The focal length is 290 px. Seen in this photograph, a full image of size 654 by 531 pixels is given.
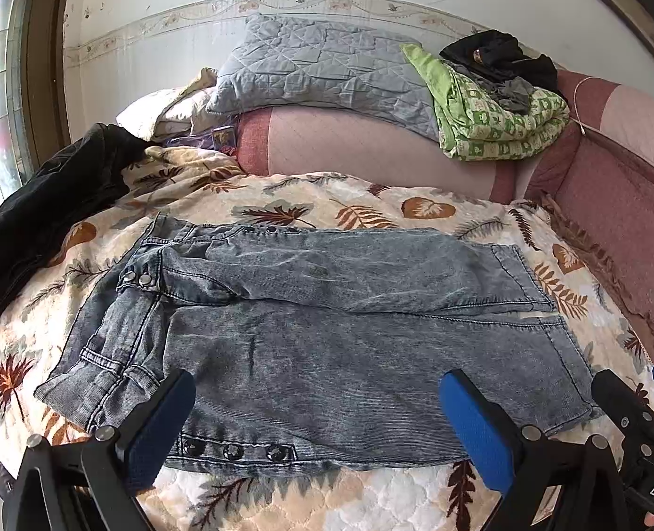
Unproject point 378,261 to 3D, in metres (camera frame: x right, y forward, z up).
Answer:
(0.072, 0.400, 0.005)

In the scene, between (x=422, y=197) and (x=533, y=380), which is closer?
(x=533, y=380)

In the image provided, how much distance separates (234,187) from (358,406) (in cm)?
54.0

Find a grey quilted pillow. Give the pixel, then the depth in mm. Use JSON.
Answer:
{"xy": [317, 74], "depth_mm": 591}

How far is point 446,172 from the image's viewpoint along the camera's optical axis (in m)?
0.700

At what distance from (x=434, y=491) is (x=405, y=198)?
57.6 centimetres

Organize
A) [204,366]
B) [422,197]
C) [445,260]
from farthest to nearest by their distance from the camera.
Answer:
[422,197] → [445,260] → [204,366]

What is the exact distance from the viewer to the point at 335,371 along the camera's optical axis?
0.803 feet

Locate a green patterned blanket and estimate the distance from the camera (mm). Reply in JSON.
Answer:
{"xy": [496, 111], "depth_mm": 537}

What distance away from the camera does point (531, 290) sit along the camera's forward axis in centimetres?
37.9

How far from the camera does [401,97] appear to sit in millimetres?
607

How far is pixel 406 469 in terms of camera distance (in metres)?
0.183

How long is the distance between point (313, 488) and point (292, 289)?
0.199 m

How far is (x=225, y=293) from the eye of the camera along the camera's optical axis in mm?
302

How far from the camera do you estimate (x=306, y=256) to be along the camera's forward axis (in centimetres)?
36.0

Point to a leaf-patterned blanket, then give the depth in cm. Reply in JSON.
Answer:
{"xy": [317, 521], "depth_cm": 14.9}

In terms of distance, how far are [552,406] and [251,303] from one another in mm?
364

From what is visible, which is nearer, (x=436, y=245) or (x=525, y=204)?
(x=436, y=245)

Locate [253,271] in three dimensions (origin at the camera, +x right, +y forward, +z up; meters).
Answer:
(-0.079, 0.303, -0.006)

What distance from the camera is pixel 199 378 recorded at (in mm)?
212

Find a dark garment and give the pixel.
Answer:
(35,248)
